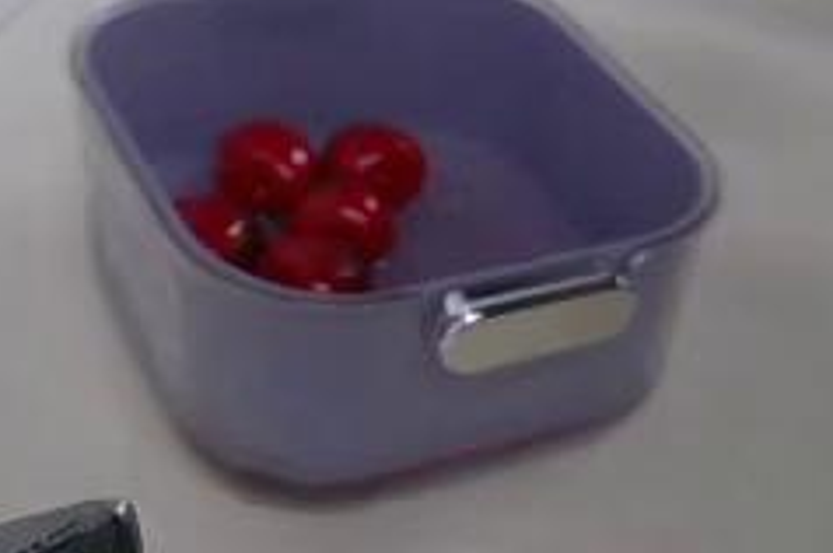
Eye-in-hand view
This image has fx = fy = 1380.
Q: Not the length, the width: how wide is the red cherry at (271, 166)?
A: 2.6 centimeters
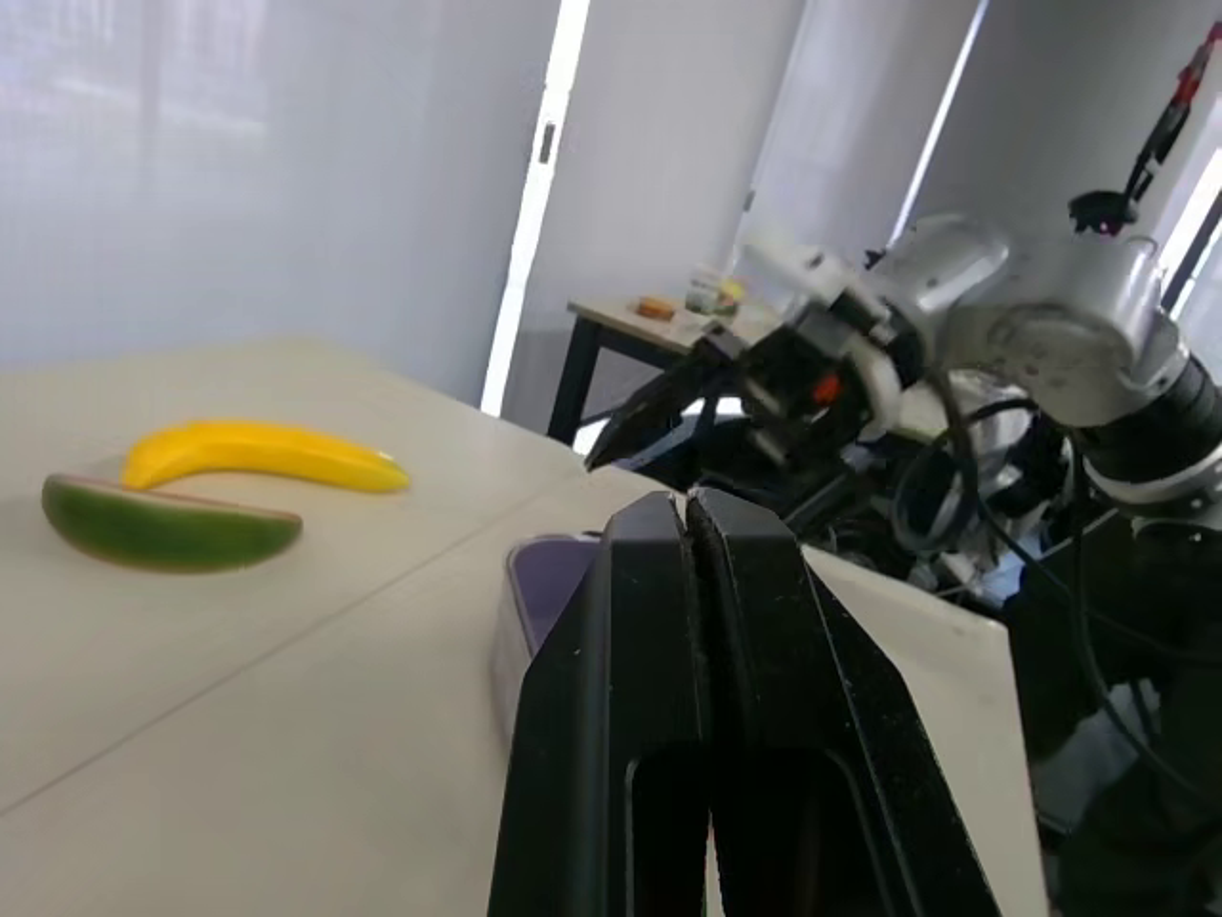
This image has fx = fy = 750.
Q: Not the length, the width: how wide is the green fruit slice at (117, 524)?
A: 4.3 centimeters
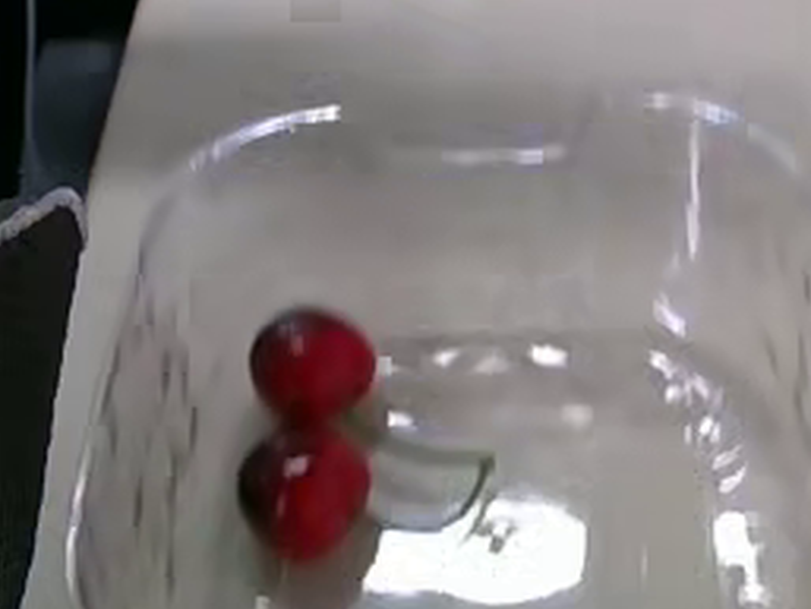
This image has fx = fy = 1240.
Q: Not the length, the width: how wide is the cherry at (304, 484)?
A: 3.0 centimeters
